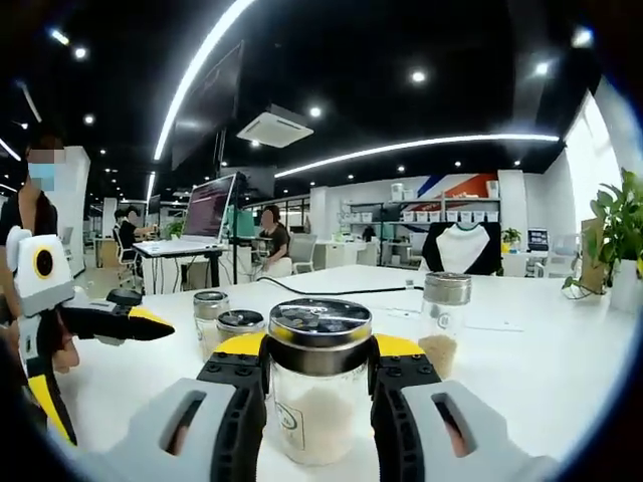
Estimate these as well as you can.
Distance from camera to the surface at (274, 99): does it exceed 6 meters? No
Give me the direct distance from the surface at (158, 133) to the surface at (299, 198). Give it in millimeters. I get 4270 millimeters.
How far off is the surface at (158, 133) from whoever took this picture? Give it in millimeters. 2856 millimeters.
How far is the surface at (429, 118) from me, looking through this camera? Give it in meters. Maybe 2.878 meters.
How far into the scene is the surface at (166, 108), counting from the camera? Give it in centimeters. The depth is 225.5 centimeters.
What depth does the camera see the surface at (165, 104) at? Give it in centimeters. The camera is 214.3 centimeters from the surface at (165, 104).
